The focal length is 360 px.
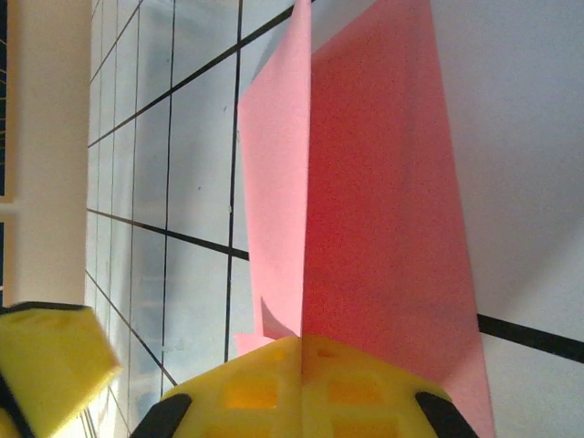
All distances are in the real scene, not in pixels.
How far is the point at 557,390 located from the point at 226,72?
179mm

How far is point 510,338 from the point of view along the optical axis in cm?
7.6

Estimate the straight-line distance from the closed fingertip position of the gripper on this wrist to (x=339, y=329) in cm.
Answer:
2.5

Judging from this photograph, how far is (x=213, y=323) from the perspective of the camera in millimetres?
193

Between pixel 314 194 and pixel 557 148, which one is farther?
pixel 314 194

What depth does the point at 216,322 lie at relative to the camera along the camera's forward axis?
19.1 cm

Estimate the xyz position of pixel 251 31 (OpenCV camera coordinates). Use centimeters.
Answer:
(-1.8, -8.8, 16.4)

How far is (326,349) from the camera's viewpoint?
81 mm

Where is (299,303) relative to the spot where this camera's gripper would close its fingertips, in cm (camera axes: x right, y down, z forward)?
(0.1, -0.5, 3.7)

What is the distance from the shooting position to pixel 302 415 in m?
0.06

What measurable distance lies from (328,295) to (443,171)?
5.4 cm

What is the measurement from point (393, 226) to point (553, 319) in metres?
0.04

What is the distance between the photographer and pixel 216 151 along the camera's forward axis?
0.631 feet

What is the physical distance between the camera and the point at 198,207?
211 millimetres

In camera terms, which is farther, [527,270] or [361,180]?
[361,180]

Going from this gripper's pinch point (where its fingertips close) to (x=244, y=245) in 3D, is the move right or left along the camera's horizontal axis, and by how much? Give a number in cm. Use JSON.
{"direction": "left", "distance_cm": 2.4}

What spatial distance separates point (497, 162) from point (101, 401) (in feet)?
1.79

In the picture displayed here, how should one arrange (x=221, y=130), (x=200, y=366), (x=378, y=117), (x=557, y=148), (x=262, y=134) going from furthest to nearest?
(x=200, y=366), (x=221, y=130), (x=262, y=134), (x=378, y=117), (x=557, y=148)

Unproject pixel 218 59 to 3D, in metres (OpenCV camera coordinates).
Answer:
(-0.039, -0.087, 0.191)

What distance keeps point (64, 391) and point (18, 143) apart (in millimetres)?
587

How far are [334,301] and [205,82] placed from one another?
15.1 centimetres

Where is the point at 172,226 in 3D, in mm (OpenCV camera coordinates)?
(-81, 3, 246)

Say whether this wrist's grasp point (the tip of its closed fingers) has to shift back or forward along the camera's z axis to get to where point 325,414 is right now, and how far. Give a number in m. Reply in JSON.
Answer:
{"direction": "back", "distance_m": 0.035}

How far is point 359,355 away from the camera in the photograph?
0.253ft

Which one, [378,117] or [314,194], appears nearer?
[378,117]

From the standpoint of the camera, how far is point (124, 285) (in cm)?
36.3

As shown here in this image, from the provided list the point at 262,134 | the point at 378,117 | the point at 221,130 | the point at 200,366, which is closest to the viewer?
the point at 378,117
